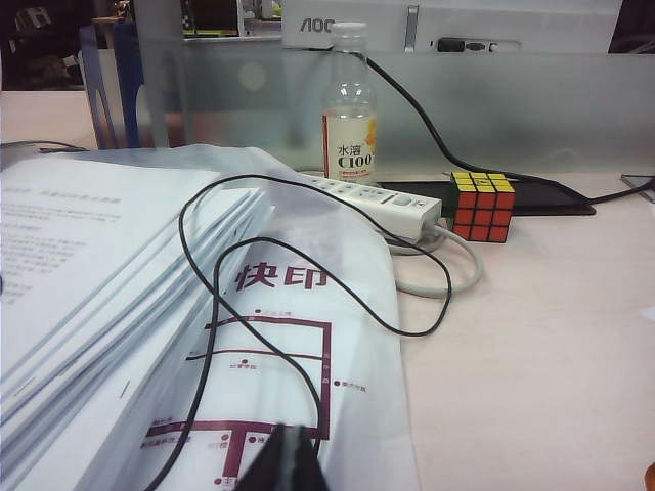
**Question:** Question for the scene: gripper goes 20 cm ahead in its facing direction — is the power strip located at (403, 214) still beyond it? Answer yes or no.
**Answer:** Yes

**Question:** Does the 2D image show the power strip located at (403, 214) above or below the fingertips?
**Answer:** Above

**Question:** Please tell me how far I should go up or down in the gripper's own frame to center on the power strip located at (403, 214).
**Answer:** Down by 11.5 cm

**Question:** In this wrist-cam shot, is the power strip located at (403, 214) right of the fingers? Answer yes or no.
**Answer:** Yes

